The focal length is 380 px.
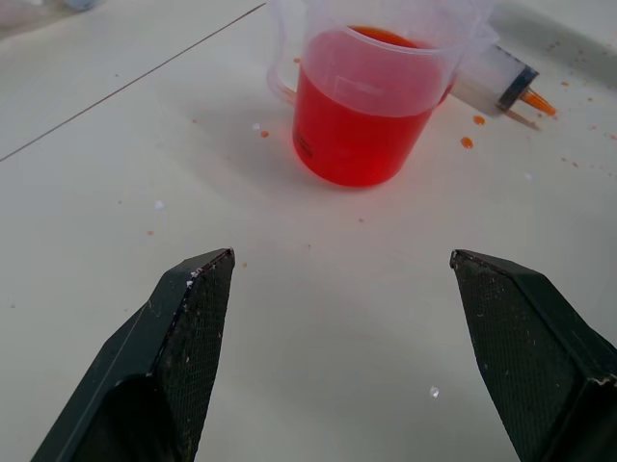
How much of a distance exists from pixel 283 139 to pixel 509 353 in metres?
0.211

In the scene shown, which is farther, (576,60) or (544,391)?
(576,60)

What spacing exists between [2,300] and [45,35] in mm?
212

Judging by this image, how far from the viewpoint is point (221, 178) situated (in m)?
0.234

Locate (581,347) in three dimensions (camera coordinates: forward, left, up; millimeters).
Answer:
(60, -44, -18)

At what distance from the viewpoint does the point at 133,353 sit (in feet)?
0.197

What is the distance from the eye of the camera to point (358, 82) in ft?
0.610

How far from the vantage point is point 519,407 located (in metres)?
0.072

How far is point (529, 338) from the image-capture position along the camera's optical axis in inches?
2.72

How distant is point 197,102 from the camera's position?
0.265 meters

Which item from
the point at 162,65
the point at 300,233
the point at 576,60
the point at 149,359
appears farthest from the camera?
the point at 576,60

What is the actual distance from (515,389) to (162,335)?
0.066 meters

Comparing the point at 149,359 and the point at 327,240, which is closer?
the point at 149,359

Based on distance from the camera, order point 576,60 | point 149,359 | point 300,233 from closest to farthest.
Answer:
1. point 149,359
2. point 300,233
3. point 576,60

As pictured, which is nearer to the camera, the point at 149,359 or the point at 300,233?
the point at 149,359

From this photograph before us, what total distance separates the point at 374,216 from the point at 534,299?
16.8 cm

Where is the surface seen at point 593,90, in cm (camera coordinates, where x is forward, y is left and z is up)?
(35.3, -26.7, 13.5)

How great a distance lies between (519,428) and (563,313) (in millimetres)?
25

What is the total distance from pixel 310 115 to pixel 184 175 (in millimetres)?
85

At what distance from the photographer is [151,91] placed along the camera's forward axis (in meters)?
0.265

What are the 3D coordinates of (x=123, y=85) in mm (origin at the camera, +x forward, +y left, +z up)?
(264, 130, 105)

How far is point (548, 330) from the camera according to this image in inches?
2.56

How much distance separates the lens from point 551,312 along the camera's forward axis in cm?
6.7
